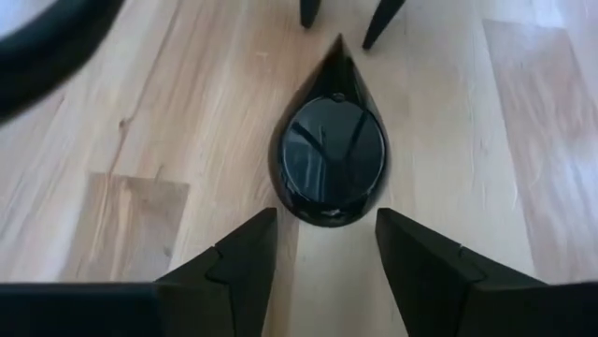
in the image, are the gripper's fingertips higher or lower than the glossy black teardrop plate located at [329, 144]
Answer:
lower
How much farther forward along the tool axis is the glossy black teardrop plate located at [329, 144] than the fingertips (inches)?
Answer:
0.3
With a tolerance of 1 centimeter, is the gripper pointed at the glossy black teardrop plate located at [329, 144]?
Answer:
no
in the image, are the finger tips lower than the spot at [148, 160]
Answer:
yes
